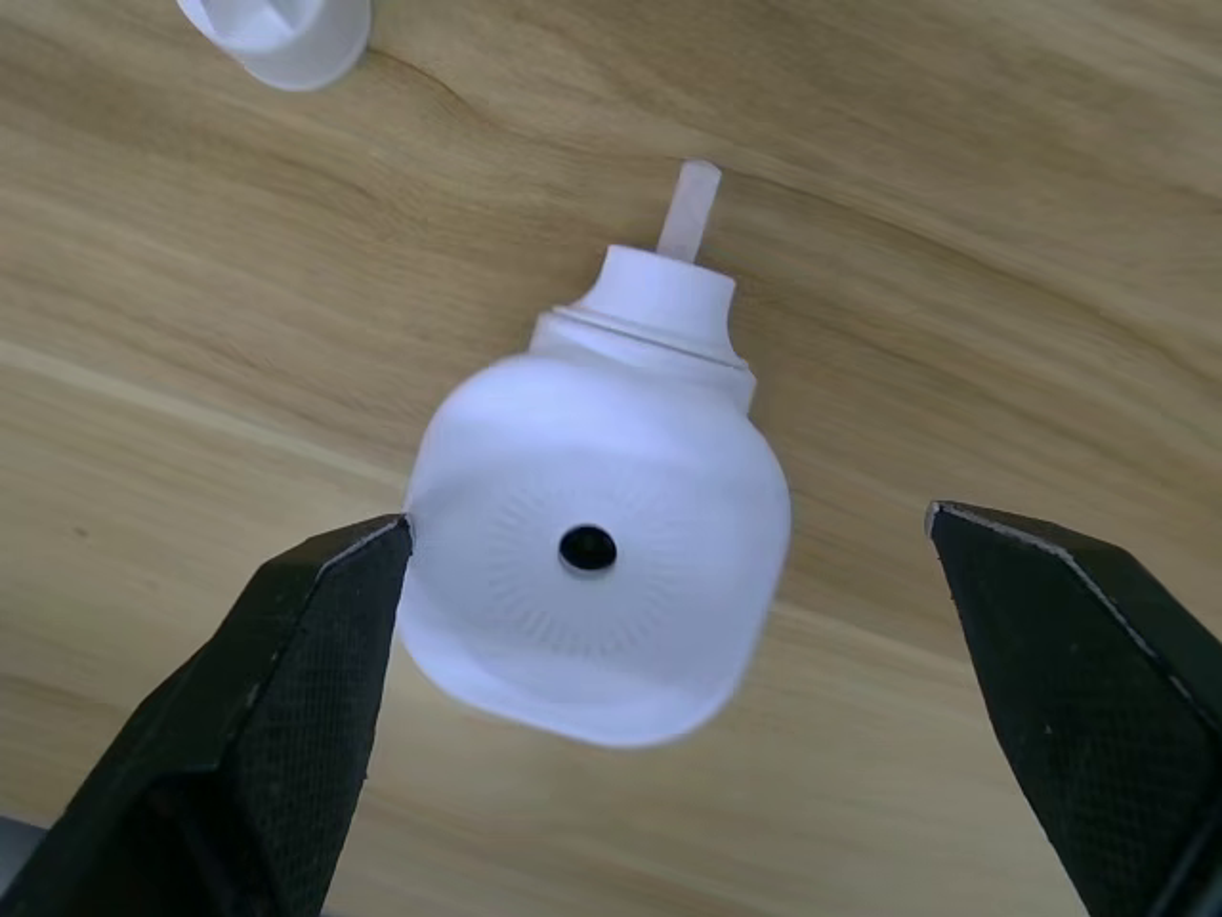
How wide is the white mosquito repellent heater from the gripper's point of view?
4.8 cm
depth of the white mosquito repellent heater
10.1 cm
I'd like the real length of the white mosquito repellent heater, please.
9.3 cm
